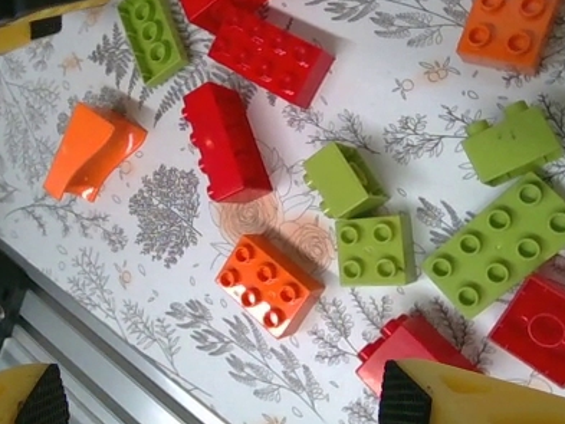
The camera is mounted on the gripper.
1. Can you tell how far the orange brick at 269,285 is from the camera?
0.291 m.
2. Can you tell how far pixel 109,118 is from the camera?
0.338 m.
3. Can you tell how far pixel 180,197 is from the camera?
0.341 m.
